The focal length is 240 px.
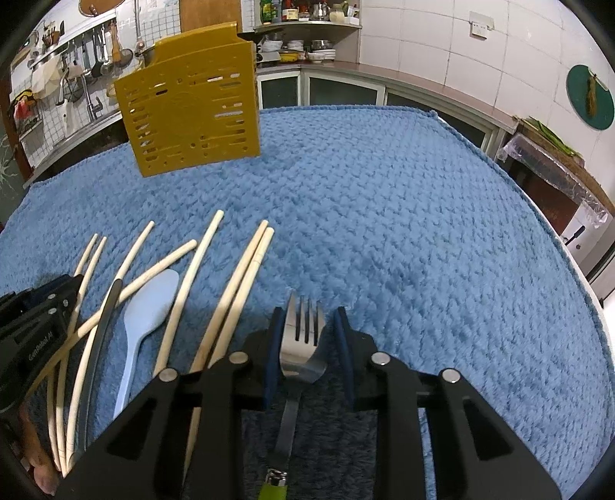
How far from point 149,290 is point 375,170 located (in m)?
0.23

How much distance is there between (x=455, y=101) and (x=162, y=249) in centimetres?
93.9

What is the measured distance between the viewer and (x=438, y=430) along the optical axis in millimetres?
48

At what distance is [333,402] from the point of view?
9.6 cm

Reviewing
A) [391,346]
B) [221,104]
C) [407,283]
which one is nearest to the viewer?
[391,346]

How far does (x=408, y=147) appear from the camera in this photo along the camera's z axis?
27.4 centimetres

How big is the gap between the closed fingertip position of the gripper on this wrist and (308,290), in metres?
0.02

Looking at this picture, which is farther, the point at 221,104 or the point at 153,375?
the point at 221,104

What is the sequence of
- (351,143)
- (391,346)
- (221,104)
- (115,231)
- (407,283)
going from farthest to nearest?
1. (351,143)
2. (221,104)
3. (115,231)
4. (407,283)
5. (391,346)

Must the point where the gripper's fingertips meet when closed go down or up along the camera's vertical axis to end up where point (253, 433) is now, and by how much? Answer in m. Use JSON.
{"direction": "down", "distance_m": 0.048}

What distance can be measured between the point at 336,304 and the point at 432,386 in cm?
7.5

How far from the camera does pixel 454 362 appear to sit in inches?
4.14

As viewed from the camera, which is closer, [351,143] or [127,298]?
[127,298]

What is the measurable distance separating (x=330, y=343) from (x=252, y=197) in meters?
0.14

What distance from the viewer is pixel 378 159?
0.24m

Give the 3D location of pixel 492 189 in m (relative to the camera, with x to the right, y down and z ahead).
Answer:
(0.235, -0.081, 0.227)

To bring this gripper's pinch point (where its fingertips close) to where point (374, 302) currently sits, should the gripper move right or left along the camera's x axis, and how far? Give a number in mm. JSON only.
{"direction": "right", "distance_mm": 37}

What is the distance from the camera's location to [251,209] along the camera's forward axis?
18.2 centimetres

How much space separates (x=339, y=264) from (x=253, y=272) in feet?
0.18

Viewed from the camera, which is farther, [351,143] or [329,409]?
[351,143]

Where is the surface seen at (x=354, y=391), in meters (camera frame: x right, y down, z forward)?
(0.015, 0.043, 0.064)

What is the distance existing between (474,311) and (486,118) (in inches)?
31.90

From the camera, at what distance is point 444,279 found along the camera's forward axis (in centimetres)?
14.2

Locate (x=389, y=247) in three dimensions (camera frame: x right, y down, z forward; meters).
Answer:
(0.057, -0.004, 0.159)

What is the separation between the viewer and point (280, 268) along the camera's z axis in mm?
147

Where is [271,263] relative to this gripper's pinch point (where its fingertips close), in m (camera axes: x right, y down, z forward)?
(-0.024, -0.030, 0.020)

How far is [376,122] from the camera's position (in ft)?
1.08
